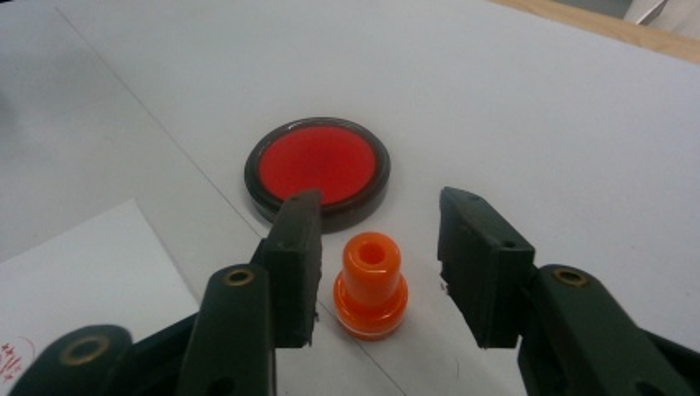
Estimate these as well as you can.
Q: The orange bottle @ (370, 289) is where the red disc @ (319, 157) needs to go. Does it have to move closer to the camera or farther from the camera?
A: closer
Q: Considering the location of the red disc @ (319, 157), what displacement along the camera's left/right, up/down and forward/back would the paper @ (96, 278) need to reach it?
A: right 9.0 cm, up 5.3 cm, forward 2.7 cm
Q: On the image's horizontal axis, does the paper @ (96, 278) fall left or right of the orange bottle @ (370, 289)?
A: left
